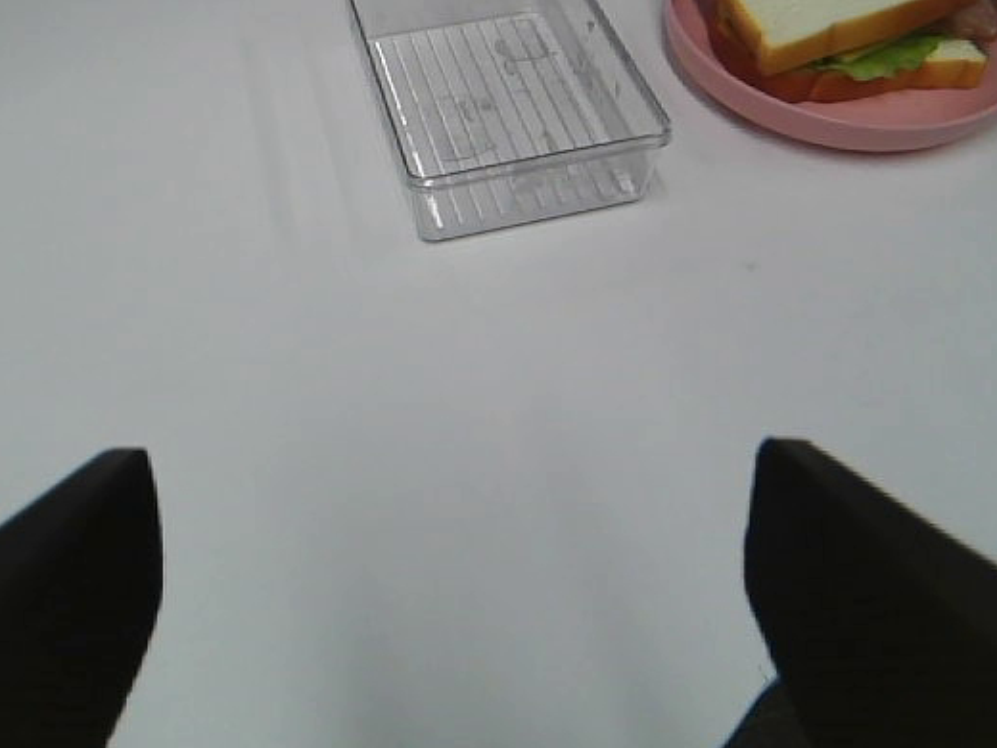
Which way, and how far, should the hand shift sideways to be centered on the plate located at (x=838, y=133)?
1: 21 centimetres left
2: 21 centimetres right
2

